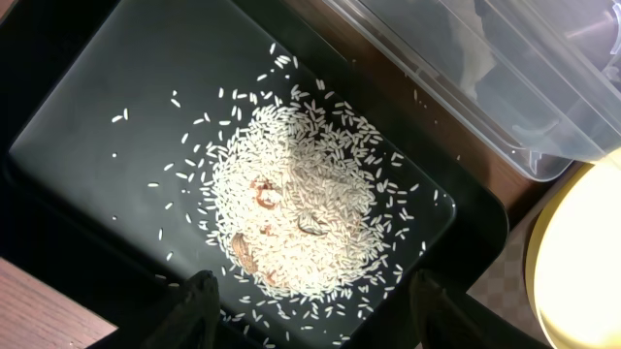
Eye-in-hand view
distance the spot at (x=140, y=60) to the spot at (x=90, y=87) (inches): 1.3
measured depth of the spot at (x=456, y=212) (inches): 8.6
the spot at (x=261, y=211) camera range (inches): 7.9
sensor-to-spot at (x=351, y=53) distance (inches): 7.7
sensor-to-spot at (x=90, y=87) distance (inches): 7.2
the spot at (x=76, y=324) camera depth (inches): 8.2
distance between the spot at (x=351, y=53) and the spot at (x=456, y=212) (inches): 5.1
